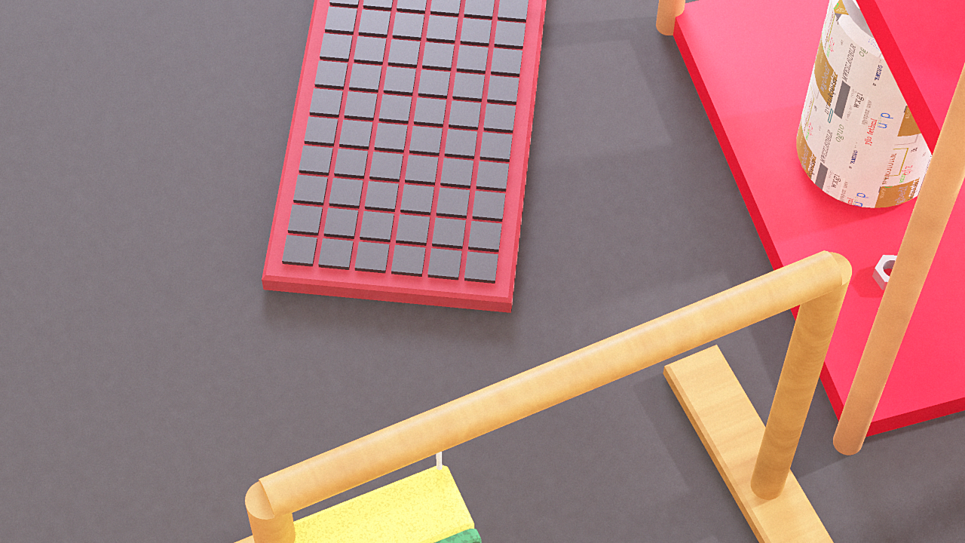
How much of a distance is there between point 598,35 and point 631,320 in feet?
0.611

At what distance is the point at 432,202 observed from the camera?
1051 millimetres

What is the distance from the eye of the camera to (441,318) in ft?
3.384

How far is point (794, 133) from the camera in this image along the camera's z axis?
1.072m

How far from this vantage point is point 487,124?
1074 mm

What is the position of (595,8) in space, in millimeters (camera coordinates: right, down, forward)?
(64, -150, 1137)

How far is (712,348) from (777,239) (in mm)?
73

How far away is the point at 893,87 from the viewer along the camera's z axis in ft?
3.121

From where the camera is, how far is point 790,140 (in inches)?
42.11

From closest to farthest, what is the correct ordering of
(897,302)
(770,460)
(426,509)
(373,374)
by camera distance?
(426,509)
(897,302)
(770,460)
(373,374)

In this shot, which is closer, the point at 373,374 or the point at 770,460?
the point at 770,460

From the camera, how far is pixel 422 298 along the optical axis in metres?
1.028

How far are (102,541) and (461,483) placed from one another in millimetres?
177

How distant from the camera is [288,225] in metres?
1.044

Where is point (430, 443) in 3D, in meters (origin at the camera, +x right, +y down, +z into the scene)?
(-0.019, 0.065, 0.750)

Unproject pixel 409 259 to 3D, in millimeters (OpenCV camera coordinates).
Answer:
(-38, -6, 1030)

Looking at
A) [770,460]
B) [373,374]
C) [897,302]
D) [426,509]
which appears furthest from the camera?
[373,374]

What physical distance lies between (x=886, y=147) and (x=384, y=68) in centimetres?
28.1

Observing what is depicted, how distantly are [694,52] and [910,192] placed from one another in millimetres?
147

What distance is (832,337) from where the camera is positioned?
1.007 meters

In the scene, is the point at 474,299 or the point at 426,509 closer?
the point at 426,509

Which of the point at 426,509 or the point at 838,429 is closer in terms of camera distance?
the point at 426,509

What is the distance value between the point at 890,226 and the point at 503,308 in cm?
20.8
